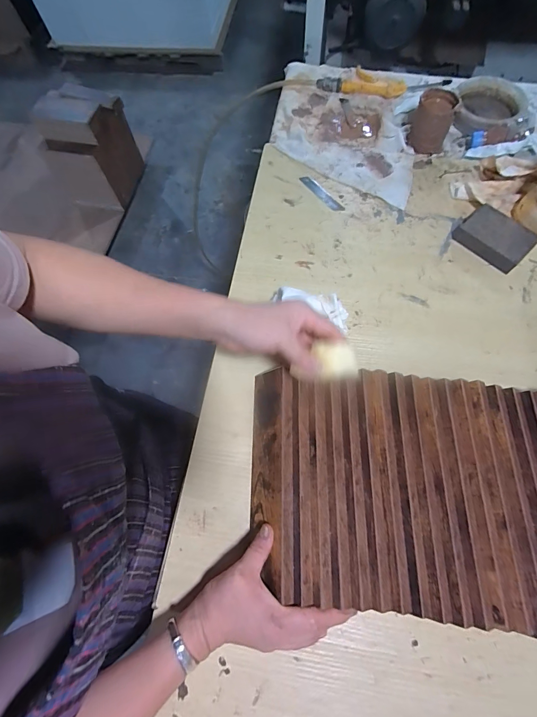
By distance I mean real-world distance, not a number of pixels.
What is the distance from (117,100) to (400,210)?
1.46m

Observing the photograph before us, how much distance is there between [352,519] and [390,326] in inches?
10.58

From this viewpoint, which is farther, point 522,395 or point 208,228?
point 208,228

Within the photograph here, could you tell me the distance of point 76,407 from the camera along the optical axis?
232 mm

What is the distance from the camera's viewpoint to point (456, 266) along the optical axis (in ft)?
1.67

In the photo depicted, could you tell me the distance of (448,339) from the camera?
472 millimetres

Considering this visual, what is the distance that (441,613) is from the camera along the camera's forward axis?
12.62 inches

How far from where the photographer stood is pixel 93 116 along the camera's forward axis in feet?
4.18

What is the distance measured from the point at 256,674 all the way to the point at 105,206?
183.0cm

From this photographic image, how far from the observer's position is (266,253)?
1.753 ft

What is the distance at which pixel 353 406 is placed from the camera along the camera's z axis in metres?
0.39

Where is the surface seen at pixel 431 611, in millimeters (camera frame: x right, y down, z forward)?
(159, 247, 322)

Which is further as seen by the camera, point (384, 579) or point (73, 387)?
point (384, 579)

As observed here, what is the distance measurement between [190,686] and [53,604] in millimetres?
261

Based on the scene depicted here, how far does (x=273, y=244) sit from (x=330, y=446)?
0.34 meters

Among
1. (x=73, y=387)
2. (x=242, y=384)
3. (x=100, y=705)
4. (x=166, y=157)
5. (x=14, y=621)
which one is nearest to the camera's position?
(x=14, y=621)

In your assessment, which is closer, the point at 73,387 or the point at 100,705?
the point at 73,387

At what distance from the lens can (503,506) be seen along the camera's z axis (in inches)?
13.60

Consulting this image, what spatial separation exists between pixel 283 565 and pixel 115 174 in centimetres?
173.3

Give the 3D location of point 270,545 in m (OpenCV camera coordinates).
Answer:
(0.003, 0.197, 0.347)

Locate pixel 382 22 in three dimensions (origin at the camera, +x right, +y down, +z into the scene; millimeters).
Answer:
(334, -982, 958)

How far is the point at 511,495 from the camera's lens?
1.145ft

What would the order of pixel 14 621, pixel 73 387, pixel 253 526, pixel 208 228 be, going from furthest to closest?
1. pixel 208 228
2. pixel 253 526
3. pixel 73 387
4. pixel 14 621
